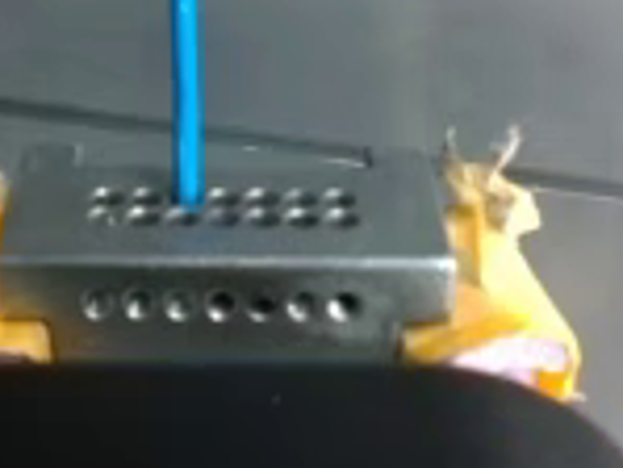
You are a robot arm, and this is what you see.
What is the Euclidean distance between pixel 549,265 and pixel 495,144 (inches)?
1.0 inches.
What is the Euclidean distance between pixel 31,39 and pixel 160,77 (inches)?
1.4 inches.
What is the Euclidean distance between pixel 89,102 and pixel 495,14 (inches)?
3.8 inches.
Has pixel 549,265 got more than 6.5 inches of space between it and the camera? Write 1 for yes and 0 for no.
1
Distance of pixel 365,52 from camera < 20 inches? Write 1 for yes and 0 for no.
1
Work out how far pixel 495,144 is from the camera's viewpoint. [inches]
10.0 inches.
